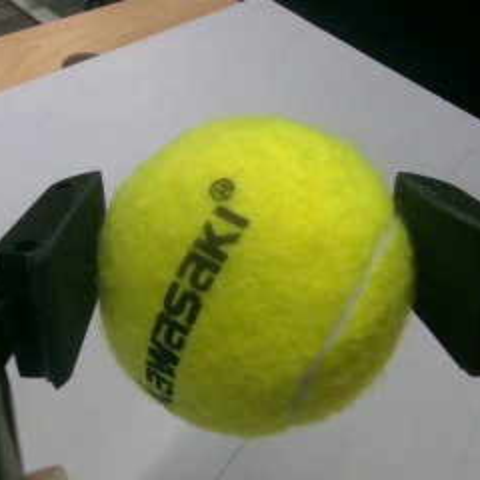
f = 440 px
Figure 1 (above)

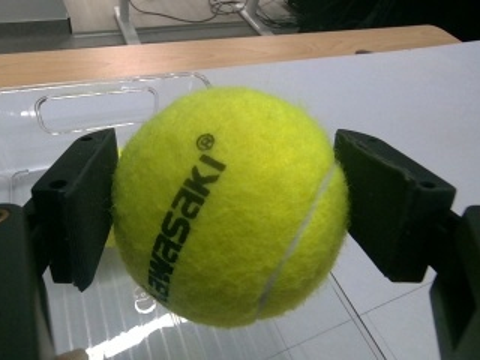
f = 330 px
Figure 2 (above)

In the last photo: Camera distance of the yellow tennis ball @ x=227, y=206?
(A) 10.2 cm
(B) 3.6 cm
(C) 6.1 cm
(C)
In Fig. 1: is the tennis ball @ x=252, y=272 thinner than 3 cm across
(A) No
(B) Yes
(A)
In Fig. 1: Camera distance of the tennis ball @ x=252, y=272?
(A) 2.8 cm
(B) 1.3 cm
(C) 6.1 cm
(C)
